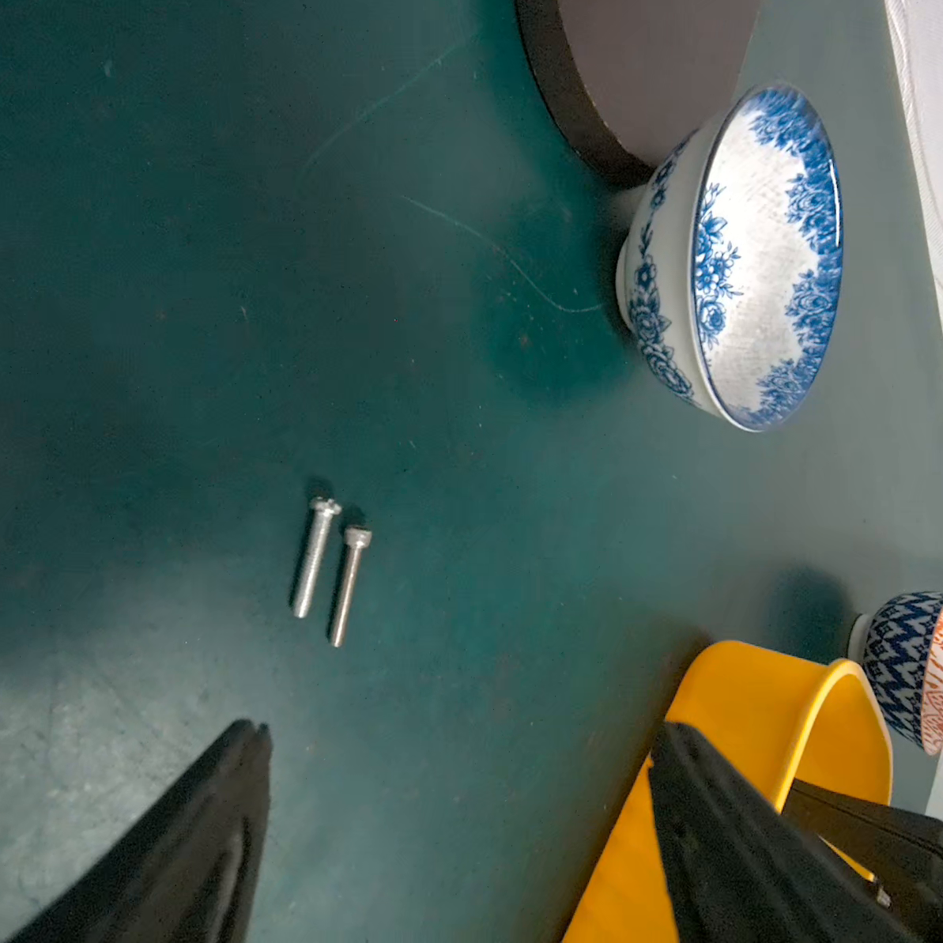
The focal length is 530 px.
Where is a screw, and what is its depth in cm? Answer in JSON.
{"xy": [325, 510], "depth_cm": 15.2}
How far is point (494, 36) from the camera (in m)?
0.179
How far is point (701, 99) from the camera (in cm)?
22.2
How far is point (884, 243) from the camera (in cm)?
40.2
